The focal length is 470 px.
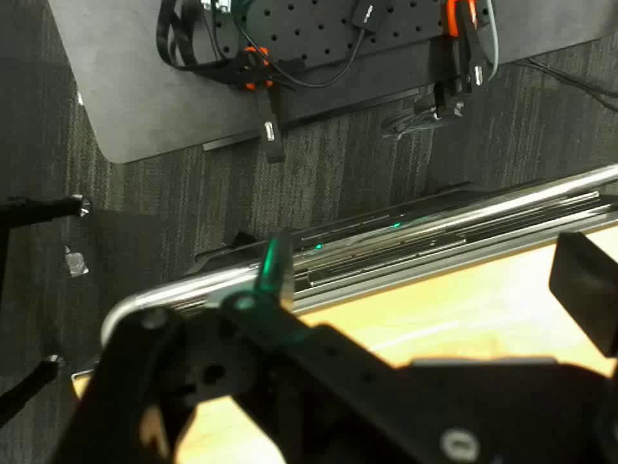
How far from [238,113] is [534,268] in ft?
1.25

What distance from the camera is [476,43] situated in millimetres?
502

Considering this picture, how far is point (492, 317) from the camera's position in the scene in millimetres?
525

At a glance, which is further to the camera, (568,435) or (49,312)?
(49,312)

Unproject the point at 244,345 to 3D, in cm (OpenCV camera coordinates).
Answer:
(-1.4, 2.5, 10.6)

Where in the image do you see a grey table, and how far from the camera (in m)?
(120,104), 0.542 m

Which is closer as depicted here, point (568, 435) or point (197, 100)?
point (568, 435)

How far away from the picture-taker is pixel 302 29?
49.9 cm

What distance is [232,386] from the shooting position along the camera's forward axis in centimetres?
11.2

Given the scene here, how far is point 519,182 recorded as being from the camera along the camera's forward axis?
4.598 feet

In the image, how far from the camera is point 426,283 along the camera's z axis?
523 mm

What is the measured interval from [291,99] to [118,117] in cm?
19.2

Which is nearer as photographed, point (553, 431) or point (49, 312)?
point (553, 431)

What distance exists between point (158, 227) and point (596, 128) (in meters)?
1.34

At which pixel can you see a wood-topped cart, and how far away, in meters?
(480, 303), 0.523 meters

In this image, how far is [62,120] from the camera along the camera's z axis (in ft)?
4.49

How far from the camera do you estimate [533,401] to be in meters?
0.08

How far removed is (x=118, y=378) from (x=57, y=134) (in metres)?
1.47

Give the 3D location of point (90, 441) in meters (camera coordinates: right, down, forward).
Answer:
(-0.034, 0.033, 0.076)
